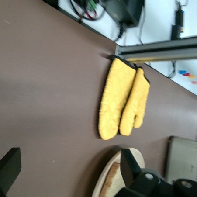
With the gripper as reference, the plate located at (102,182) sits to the right.
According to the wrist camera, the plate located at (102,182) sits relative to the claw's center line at 19.4 cm down.
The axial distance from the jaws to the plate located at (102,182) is 26.3 cm.
